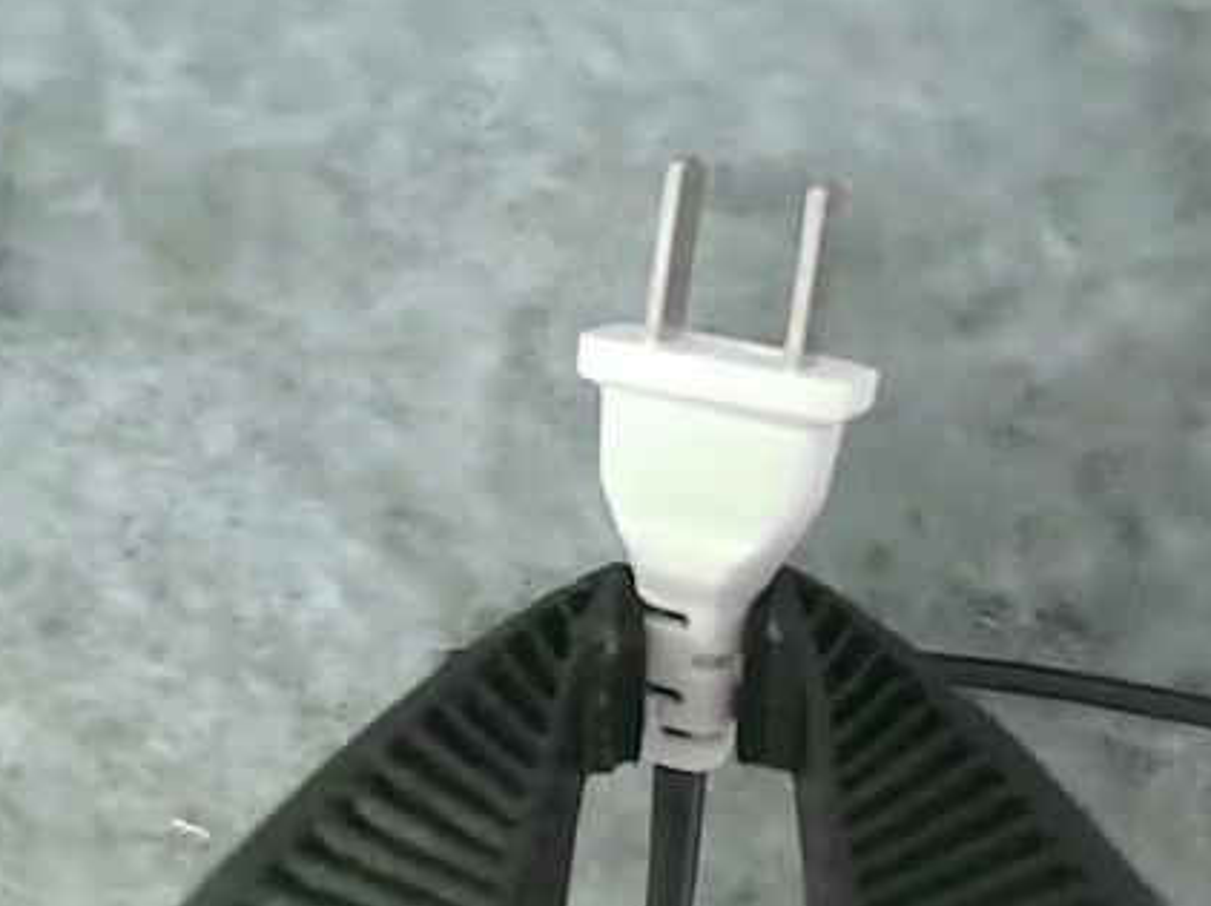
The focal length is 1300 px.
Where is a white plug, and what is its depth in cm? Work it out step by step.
Location: (718, 428)
Edge pixels: (600, 418), (821, 507)
Size in pixels = √((821 − 600)² + (507 − 418)²) = 238 px
Physical size ≈ 2.1 cm
Depth = focal length × physical size / size in pixels = 1300 × 2.1 / 238 = 11.5 cm
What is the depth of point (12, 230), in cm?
13.7
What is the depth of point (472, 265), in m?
0.14
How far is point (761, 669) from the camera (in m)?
0.12
